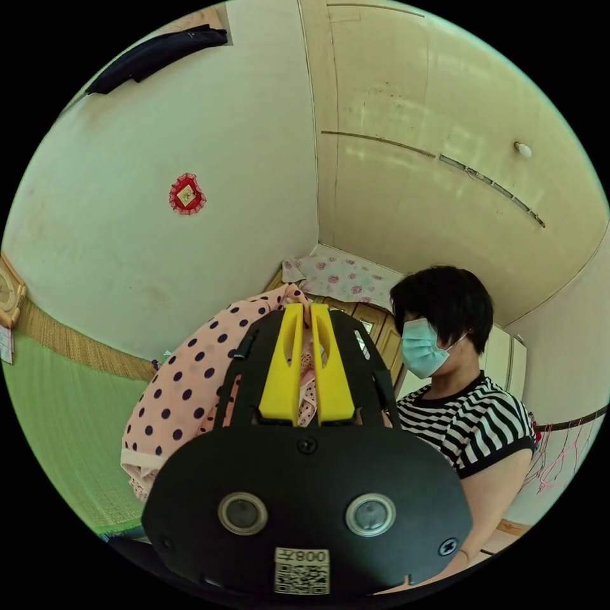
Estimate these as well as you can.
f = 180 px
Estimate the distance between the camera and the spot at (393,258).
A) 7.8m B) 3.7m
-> B) 3.7m
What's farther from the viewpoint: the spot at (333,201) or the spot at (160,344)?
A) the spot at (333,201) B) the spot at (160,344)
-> A) the spot at (333,201)
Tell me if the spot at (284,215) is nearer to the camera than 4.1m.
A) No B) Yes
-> B) Yes
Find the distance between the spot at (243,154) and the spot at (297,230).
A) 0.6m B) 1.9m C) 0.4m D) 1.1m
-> B) 1.9m
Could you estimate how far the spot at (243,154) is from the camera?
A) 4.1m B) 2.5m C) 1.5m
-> C) 1.5m
